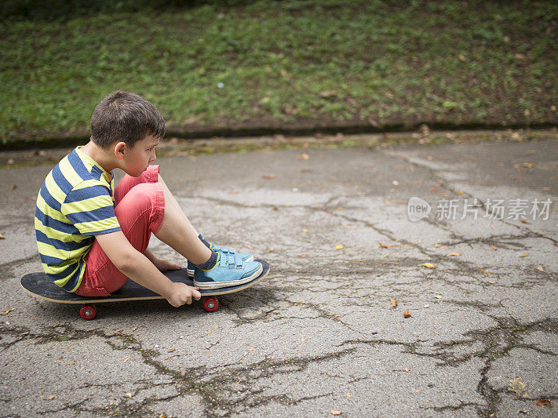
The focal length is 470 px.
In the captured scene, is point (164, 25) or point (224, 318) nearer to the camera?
point (224, 318)

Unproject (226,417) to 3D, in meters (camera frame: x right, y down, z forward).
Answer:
(-0.19, 0.75, 1.69)

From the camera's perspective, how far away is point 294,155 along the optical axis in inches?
209

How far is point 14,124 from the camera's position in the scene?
542 cm

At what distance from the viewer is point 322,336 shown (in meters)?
2.19

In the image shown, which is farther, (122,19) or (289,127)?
(122,19)

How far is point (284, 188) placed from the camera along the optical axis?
435 cm

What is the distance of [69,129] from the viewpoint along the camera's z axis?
17.8 feet

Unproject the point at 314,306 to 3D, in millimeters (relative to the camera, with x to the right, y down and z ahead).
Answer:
(183, 507, 2462)

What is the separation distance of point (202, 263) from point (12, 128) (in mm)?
4231

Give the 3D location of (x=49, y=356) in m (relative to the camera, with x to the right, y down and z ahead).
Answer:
(-1.00, 0.64, 2.03)

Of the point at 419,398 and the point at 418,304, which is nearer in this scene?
the point at 419,398

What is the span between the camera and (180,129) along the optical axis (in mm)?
5664

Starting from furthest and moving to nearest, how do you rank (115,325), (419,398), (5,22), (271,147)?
1. (5,22)
2. (271,147)
3. (115,325)
4. (419,398)

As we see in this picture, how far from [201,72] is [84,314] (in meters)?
5.09

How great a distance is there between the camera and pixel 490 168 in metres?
4.77

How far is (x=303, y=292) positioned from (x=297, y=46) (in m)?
5.58

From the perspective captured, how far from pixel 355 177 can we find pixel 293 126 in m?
1.59

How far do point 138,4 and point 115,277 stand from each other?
24.5 ft

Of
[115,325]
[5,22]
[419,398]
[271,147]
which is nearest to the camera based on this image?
[419,398]

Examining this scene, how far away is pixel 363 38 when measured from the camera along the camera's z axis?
7515mm

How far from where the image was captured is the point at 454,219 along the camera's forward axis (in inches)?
143

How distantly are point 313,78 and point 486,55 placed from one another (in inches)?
107
